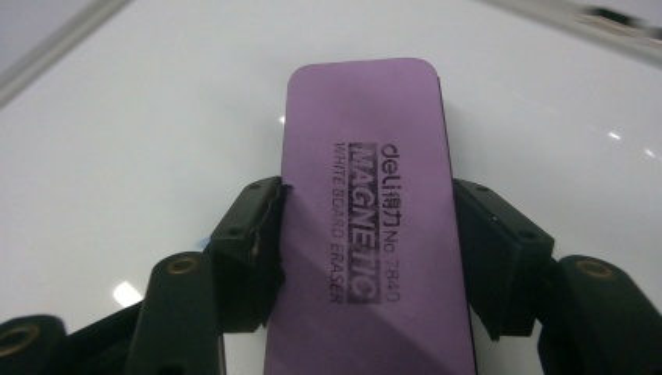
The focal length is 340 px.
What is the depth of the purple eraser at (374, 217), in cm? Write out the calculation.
Real span: about 4.1 cm
Endpoints: (284, 217), (453, 217)
Span in the image = 453 - 284 = 169 px
Depth = focal length * real span / span in the image = 340 * 4.1 / 169 = 8.2 cm
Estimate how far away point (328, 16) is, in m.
0.165
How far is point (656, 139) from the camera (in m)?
0.124
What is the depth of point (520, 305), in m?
0.068
